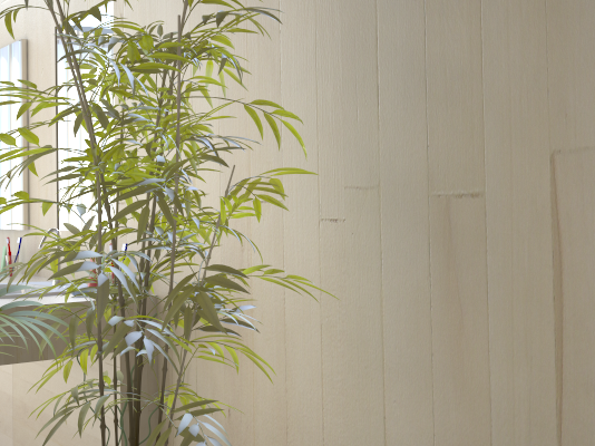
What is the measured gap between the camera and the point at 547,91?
185 cm

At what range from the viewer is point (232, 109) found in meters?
2.93

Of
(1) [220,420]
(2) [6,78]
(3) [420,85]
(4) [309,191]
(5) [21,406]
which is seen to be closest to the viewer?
(3) [420,85]

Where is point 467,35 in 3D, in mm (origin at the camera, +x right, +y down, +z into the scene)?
(357, -395, 2039)

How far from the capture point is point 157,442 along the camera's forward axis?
6.84 feet

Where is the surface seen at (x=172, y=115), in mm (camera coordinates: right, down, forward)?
(-258, -223, 2058)

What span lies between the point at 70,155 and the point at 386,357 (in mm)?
2214

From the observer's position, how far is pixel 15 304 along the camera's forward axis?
6.70 ft

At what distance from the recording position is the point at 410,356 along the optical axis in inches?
88.1

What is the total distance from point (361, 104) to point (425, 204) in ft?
1.11

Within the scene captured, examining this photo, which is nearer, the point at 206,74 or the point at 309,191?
the point at 206,74

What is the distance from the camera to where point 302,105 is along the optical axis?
2598mm

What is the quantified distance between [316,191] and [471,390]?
2.37 ft

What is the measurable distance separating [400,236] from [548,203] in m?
0.47

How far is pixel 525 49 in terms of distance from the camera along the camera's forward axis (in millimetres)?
1895

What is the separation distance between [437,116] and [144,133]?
741mm

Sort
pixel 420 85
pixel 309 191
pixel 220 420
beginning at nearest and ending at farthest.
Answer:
pixel 420 85, pixel 309 191, pixel 220 420

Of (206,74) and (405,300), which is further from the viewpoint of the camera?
(206,74)

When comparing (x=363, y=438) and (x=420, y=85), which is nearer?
(x=420, y=85)

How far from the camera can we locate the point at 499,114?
1964mm

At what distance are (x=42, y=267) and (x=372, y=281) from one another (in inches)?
29.9

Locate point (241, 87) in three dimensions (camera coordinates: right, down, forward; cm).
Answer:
(-16, -39, 288)

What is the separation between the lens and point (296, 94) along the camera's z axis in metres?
2.62
